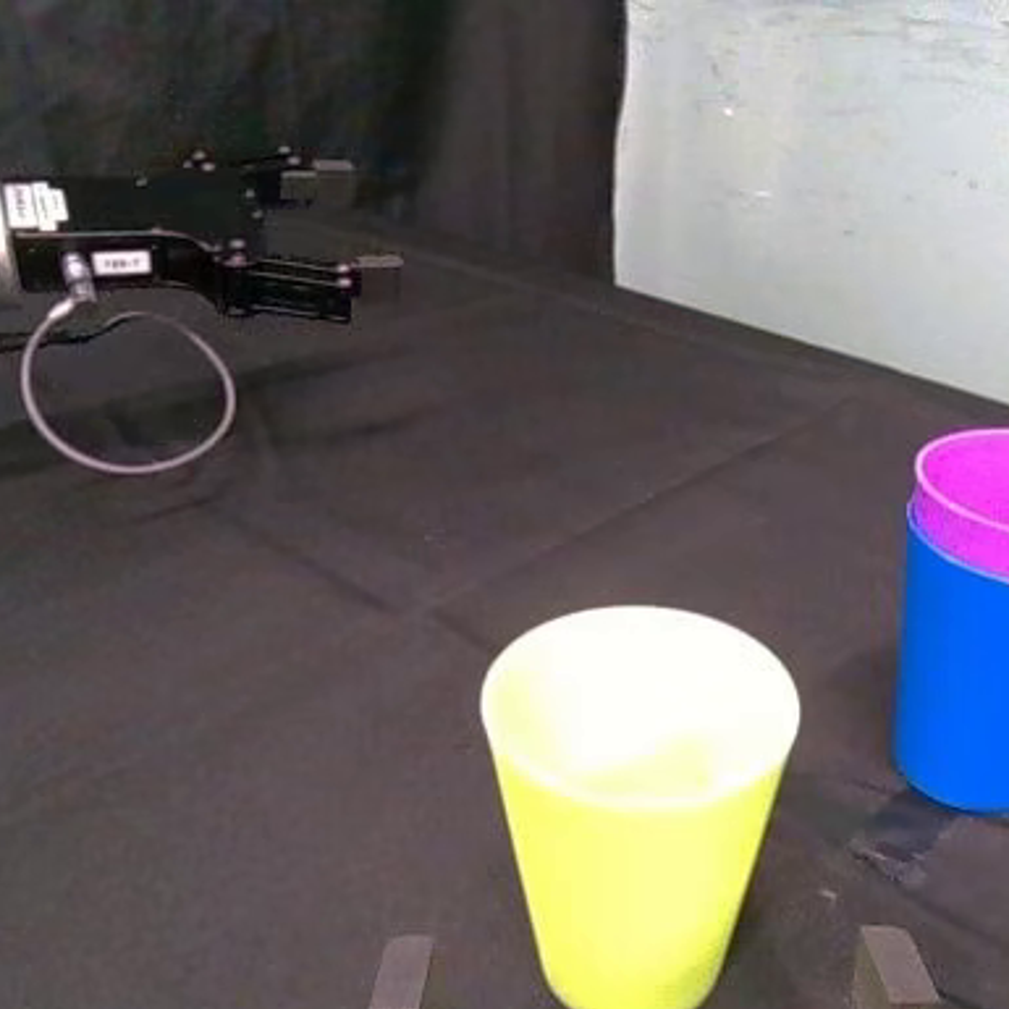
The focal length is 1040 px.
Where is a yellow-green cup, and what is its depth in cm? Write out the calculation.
Position in the image: (638, 722)
Endpoints: (550, 985), (672, 611)
Size in the image = sqrt((672 - 550)**2 + (985 - 611)**2) = 393 px
Actual size ~ 9.1 cm
Distance from the camera = focal length * actual size / size in the image = 1040 * 9.1 / 393 = 24.1 cm
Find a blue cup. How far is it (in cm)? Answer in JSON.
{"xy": [1005, 661], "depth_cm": 25.8}
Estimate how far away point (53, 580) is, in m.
0.399
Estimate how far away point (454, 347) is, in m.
0.610
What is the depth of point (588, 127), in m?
0.871
